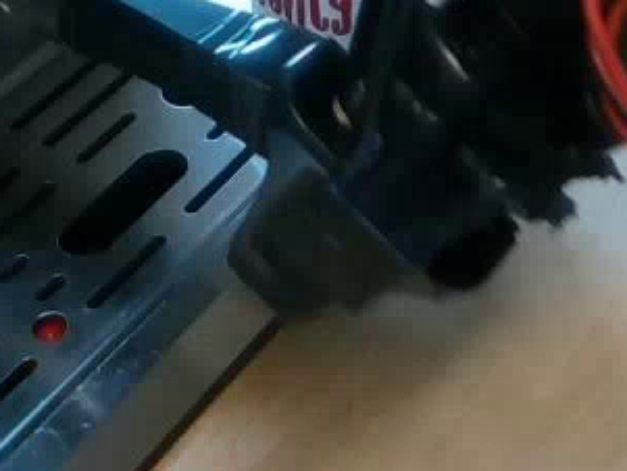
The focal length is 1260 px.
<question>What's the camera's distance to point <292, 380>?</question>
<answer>The depth is 443 mm.</answer>
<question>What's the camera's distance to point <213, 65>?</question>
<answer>The depth is 310 mm.</answer>
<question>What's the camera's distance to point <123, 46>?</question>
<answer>The depth is 330 mm.</answer>
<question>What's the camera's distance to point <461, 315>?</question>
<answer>The depth is 461 mm.</answer>
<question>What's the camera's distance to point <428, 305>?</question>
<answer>The depth is 465 mm.</answer>
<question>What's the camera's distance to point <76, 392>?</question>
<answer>The depth is 376 mm.</answer>
